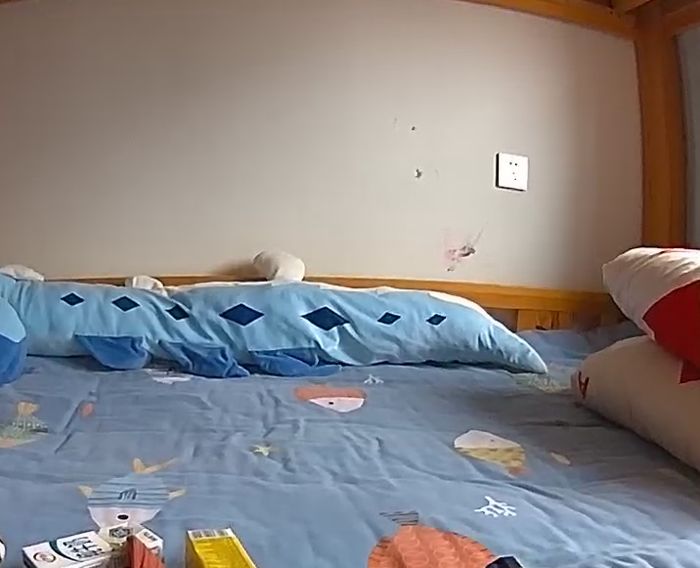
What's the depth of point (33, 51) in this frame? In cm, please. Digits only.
128.4
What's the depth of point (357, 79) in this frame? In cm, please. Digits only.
144.7
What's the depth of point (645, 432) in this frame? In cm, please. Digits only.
88.0
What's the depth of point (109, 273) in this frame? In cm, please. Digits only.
134.9
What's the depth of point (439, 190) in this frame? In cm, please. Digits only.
150.3
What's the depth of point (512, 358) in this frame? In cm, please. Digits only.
129.4
